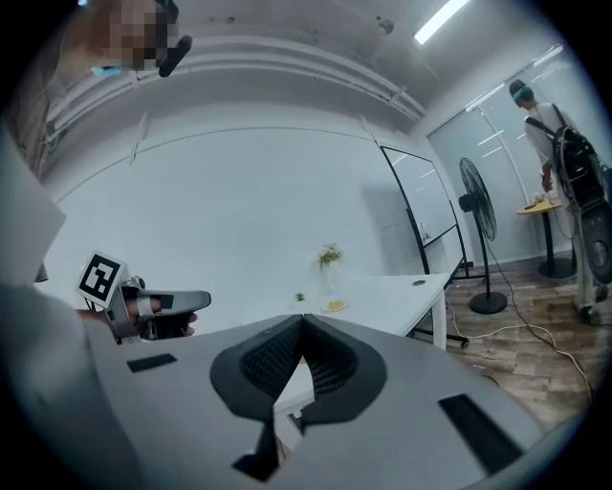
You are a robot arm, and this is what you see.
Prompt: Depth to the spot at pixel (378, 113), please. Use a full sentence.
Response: In this image, the depth of the spot at pixel (378, 113) is roughly 189.1 centimetres.

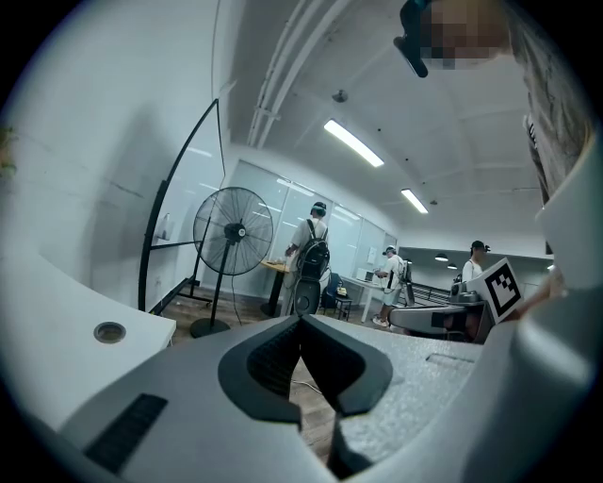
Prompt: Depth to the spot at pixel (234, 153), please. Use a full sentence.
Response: In this image, the depth of the spot at pixel (234, 153) is roughly 223.8 centimetres.

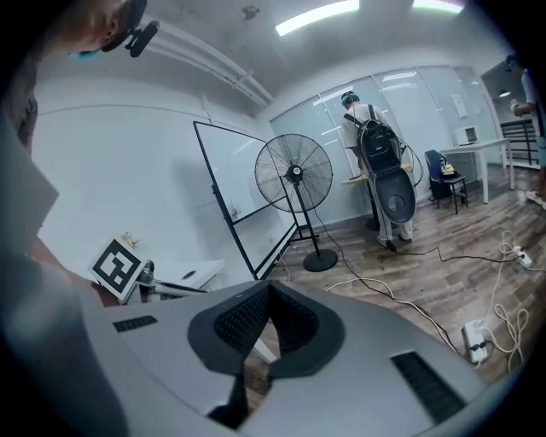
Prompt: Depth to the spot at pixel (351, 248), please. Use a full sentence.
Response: In this image, the depth of the spot at pixel (351, 248) is roughly 142.2 centimetres.

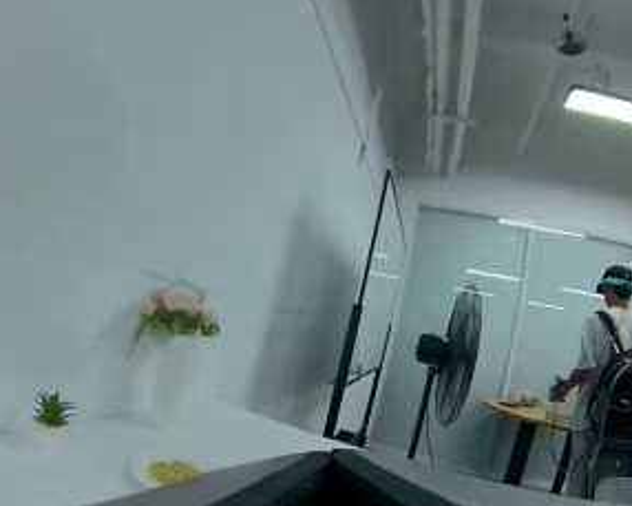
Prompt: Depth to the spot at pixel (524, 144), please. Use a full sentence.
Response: In this image, the depth of the spot at pixel (524, 144) is roughly 277.7 centimetres.

